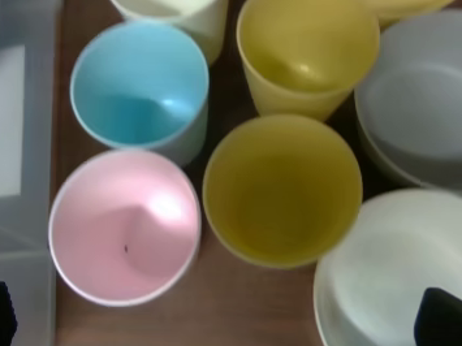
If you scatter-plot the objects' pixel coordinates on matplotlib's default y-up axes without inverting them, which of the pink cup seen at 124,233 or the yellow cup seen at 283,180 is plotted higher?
the pink cup
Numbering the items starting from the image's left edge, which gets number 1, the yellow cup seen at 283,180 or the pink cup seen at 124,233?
the pink cup
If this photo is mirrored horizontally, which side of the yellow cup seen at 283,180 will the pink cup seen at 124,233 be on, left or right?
right
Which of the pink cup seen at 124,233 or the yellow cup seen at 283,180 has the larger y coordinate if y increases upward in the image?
the yellow cup
